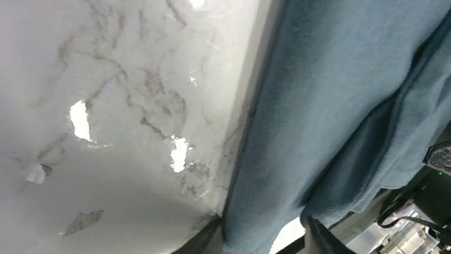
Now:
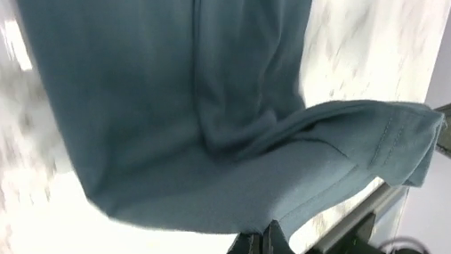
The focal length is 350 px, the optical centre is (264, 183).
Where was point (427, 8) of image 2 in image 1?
out of view
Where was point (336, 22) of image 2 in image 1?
out of view
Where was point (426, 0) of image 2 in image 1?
out of view
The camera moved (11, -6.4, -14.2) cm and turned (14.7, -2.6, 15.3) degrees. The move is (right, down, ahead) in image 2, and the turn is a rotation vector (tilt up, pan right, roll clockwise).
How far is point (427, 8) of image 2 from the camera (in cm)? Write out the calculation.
In image 1: out of view, so can't triangulate
Depth by eye ≈ 50.6 cm
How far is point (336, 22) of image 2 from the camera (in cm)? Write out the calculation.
In image 1: out of view, so can't triangulate
Depth by eye ≈ 34.3 cm
